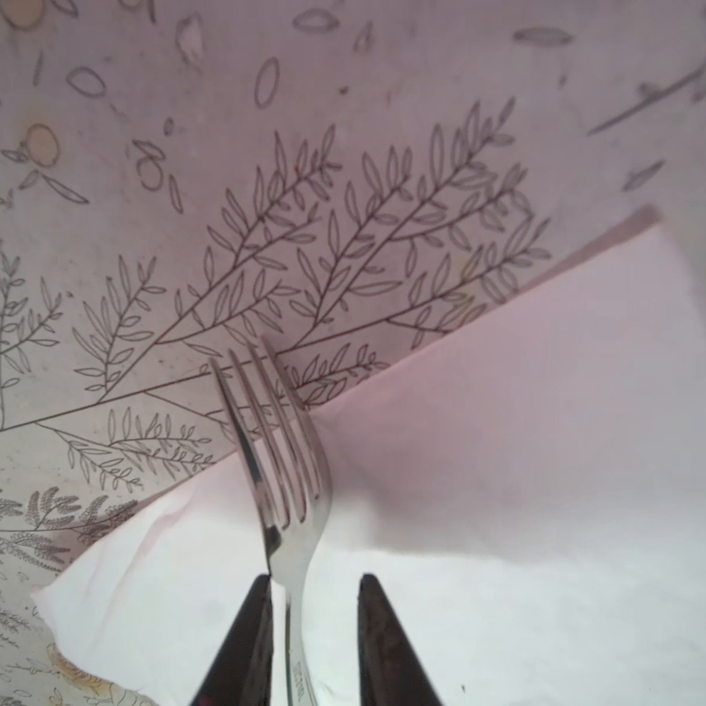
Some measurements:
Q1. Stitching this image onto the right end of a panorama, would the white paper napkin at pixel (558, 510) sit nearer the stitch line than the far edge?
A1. no

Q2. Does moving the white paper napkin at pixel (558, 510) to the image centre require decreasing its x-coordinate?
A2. yes

